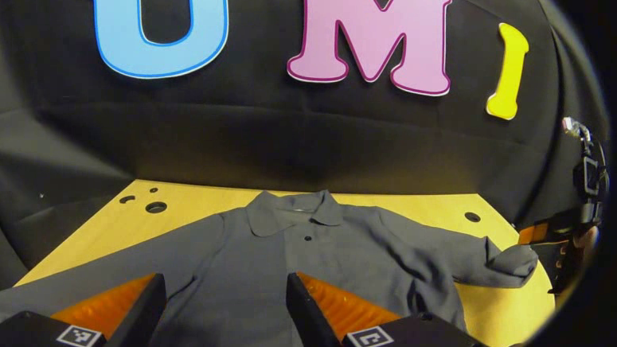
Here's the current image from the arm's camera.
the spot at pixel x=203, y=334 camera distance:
251 millimeters
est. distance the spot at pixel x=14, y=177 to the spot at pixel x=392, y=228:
977 millimeters
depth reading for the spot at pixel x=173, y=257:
374 millimeters
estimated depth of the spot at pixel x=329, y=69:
454 millimeters
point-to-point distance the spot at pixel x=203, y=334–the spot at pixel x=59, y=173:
640 millimeters
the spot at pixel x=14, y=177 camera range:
335 millimeters
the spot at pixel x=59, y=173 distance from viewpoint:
453 millimeters
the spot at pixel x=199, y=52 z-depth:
398 millimeters
